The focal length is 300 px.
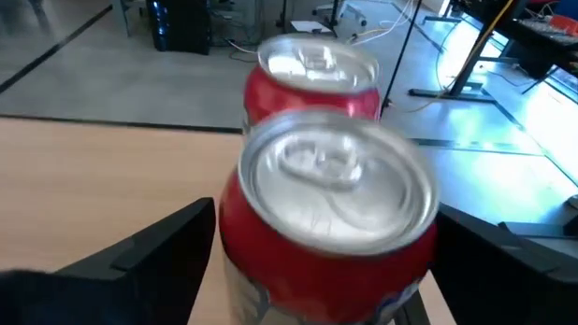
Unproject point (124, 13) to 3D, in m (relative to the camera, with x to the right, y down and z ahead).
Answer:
(-1.328, -1.207, 2.431)

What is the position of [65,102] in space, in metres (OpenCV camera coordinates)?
(-1.341, -0.361, 1.805)

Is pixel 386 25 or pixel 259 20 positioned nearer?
pixel 259 20

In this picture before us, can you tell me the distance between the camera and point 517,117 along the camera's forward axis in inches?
95.17

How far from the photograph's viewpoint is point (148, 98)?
6.380 ft

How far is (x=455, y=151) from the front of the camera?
6.528ft

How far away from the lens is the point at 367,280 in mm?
73

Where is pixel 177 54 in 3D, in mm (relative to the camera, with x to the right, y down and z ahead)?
(-900, -870, 2435)

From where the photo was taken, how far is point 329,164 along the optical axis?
3.37 inches

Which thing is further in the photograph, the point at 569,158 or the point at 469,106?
the point at 469,106

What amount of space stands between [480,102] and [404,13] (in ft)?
6.97

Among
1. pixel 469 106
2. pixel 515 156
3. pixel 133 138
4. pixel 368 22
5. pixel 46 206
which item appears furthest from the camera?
pixel 368 22

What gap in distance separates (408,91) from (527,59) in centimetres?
142.7

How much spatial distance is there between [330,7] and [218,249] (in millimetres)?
3787

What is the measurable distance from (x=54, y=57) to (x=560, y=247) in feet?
10.56

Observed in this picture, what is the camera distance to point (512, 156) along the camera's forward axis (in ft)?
6.60

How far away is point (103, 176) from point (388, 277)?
0.23 m

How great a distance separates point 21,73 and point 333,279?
8.559 feet

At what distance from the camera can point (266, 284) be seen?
77 mm

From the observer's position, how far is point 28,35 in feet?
7.48

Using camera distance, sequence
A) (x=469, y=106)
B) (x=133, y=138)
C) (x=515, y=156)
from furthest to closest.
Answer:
(x=469, y=106)
(x=515, y=156)
(x=133, y=138)

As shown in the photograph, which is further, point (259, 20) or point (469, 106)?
point (259, 20)

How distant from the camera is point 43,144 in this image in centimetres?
25.1
